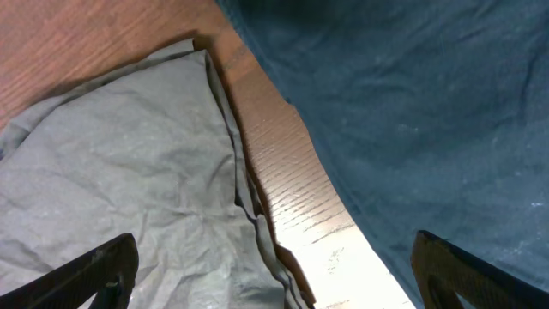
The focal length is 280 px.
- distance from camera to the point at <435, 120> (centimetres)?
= 22.4
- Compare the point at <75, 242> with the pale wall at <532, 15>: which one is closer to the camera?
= Not in this picture.
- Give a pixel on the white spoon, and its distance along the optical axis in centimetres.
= Not visible.
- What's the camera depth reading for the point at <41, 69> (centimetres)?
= 25.5
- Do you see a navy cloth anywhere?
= Yep.
